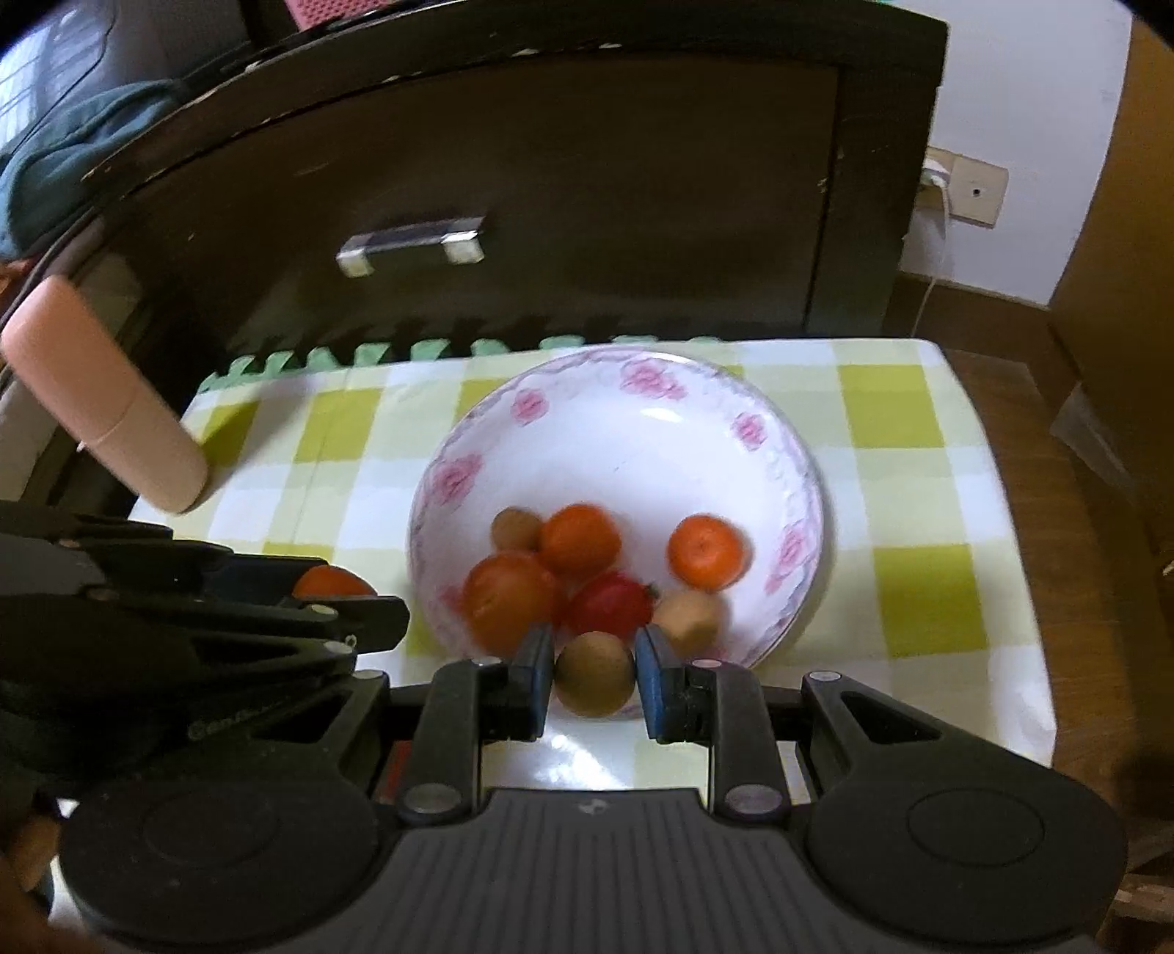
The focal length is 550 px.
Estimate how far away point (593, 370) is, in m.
0.278
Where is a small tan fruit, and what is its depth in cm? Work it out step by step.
Position in the image: (690, 617)
Edge pixels: (672, 592), (712, 642)
Size in pixels = √((712 - 672)² + (642 - 592)²) = 64 px
True size ≈ 2.5 cm
Distance = focal length · true size / size in pixels = 550 · 2.5 / 64 = 21.5 cm
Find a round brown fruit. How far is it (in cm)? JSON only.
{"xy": [593, 671], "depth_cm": 13.4}
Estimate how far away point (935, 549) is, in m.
0.229
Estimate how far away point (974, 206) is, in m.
0.489
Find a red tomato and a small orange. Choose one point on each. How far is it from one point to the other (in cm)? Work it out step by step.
Red tomato: pixel (613, 604), depth ≈ 21.2 cm
Small orange: pixel (706, 551), depth ≈ 21.8 cm
Offset in the image plane ≈ 4.3 cm
Depth offset = 21.8 - 21.2 = 0.6 cm
Straight-line distance = √(offset in the image plane² + depth offset²) = √(4.3² + 0.6²) = 4.3 cm
